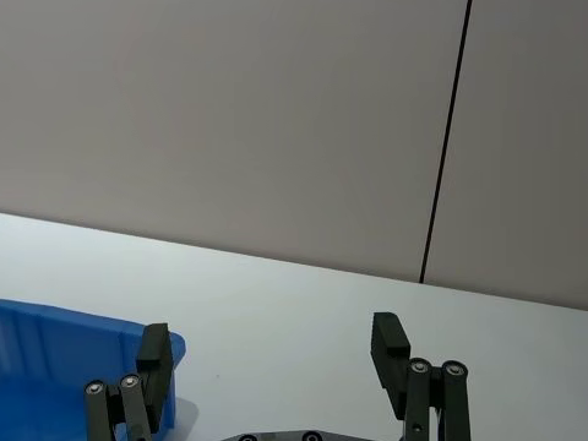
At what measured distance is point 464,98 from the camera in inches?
19.69

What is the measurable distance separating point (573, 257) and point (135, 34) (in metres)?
0.55

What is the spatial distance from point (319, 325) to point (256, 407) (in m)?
0.13

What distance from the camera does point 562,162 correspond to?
0.50m

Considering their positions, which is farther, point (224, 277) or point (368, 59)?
point (224, 277)

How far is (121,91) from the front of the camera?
0.59 meters

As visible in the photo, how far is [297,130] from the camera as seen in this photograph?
555mm

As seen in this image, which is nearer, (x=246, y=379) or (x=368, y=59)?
(x=246, y=379)

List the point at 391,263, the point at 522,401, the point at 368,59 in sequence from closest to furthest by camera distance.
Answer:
the point at 522,401, the point at 368,59, the point at 391,263

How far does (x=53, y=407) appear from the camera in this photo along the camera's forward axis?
374 mm

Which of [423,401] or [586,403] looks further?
[586,403]

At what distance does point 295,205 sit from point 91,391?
0.47 meters

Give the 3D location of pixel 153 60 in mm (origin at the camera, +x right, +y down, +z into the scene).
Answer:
(-168, -192, 562)

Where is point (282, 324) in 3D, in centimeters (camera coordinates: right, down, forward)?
(-1.3, 10.6, 50.0)

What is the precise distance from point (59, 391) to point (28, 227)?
349 mm

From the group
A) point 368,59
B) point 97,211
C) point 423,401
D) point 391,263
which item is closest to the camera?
point 423,401

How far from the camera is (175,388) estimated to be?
0.41 metres

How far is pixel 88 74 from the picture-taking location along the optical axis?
586 mm

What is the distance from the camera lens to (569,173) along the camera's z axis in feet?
1.66

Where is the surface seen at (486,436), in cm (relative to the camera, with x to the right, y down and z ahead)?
(14.8, 16.7, 38.7)

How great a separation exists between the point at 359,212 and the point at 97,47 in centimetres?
37.9

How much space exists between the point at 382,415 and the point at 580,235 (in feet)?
0.98

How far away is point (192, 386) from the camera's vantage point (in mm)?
413
